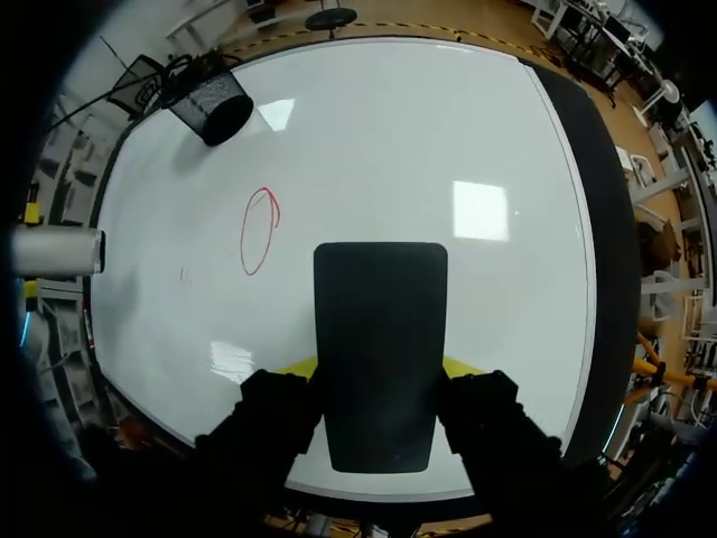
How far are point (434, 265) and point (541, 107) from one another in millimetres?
306

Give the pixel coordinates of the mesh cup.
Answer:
(212,107)

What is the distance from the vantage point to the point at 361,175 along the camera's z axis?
195mm

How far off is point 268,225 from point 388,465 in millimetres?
202

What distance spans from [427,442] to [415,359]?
0.05 m

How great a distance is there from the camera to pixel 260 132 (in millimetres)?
209

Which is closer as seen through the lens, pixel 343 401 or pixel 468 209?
pixel 343 401

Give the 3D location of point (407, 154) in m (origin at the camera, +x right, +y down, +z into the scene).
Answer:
(0.029, -0.104, 0.194)

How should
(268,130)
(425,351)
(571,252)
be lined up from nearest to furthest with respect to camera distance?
(425,351), (571,252), (268,130)

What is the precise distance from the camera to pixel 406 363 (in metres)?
0.09

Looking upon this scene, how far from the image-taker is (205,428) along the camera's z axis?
18.0 cm

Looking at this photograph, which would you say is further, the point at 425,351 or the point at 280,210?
the point at 280,210

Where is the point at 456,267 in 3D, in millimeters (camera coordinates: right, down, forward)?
(66, -1, 182)

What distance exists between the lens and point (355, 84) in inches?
8.18

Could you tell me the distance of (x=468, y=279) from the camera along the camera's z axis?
180 millimetres

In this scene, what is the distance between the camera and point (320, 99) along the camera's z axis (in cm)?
20.8

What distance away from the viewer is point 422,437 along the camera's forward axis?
8.6 centimetres

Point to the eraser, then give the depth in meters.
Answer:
(381,348), 0.086 meters

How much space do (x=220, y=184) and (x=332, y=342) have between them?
0.23 m
